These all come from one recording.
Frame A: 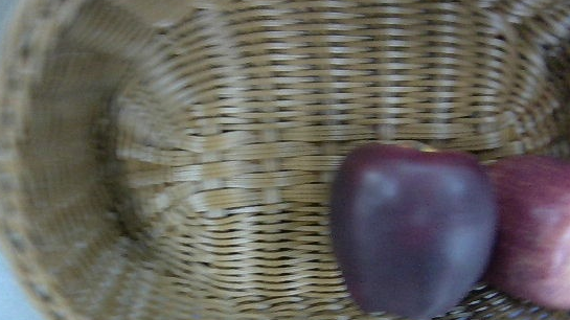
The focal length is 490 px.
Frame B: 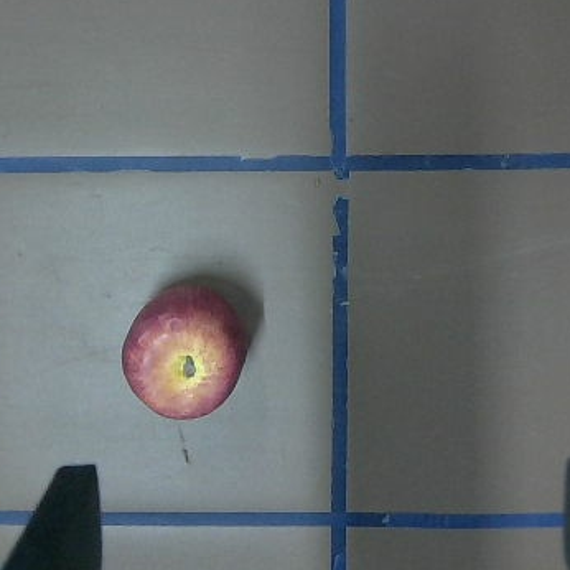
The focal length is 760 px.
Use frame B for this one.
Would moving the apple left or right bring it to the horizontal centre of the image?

right

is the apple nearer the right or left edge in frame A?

right

